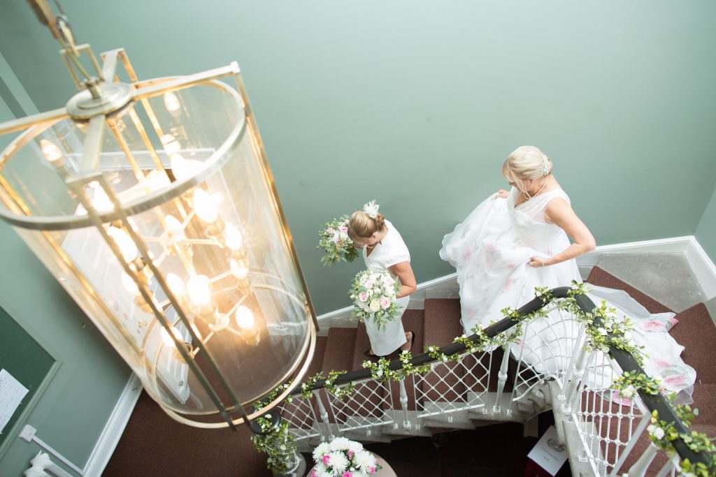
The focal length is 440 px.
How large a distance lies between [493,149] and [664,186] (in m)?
1.41

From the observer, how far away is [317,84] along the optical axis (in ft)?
10.1

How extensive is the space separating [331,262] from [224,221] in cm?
236

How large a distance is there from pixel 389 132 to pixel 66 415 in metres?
3.33

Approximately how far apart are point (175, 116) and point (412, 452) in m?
3.62

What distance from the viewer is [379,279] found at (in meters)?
3.04

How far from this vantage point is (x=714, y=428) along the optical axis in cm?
250

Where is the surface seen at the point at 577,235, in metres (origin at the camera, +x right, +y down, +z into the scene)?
(1.32, -0.02, 2.65)

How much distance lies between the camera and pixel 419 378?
3566 millimetres

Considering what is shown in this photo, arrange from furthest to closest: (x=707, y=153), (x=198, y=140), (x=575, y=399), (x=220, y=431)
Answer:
(x=220, y=431), (x=707, y=153), (x=575, y=399), (x=198, y=140)

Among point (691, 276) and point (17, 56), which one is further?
point (691, 276)

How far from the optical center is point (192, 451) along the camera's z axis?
3.81 m

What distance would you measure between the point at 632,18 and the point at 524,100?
75cm

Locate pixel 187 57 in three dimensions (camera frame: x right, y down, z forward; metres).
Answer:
(-1.15, -1.22, 2.96)

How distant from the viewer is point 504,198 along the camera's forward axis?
3.35 m

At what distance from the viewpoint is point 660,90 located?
9.73 ft

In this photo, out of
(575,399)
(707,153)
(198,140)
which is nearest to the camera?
(198,140)

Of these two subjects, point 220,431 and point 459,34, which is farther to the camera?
point 220,431

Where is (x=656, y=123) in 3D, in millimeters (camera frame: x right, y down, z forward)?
(2128, -821, 3125)

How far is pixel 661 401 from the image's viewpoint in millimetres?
1780

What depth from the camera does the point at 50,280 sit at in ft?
10.7

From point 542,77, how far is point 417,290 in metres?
2.16
